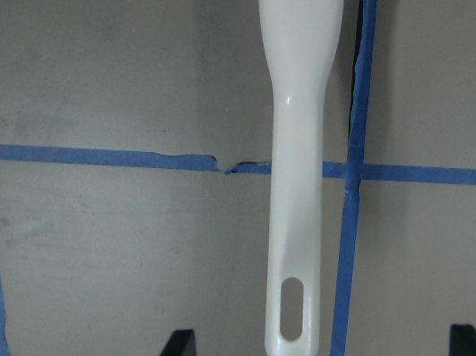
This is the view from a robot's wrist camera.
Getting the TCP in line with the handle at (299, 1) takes 0.8 cm to the left and 13.4 cm up.
